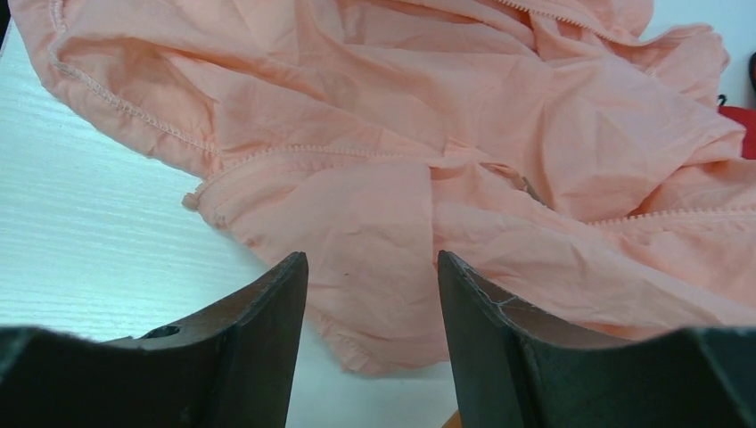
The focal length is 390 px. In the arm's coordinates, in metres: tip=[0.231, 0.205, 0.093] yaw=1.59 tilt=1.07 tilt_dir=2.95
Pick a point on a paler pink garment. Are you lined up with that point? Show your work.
Paler pink garment: at (363, 116)
Spot straight below the gripper: (358, 259)
Offset right in the picture ≈ 0.021 m
Offset up in the picture ≈ 0.090 m
Picture right, in the arm's axes = (cos(yaw), sin(yaw)) = (cos(1.59), sin(1.59)) = (-0.019, 1.000)
Picture up, in the arm's axes = (-sin(yaw), cos(yaw)) = (-1.000, -0.019)
Move = offset right × picture right + offset up × picture up = 0.021 × (-0.019, 1.000) + 0.090 × (-1.000, -0.019) = (-0.090, 0.019) m
Target = tip + move = (0.231, 0.205) + (-0.090, 0.019) = (0.141, 0.224) m
Distance to move = √((-0.090)² + 0.019²) = 0.092 m
Lined up (within 0.02 m)? 0.092 ≥ 0.02, so no
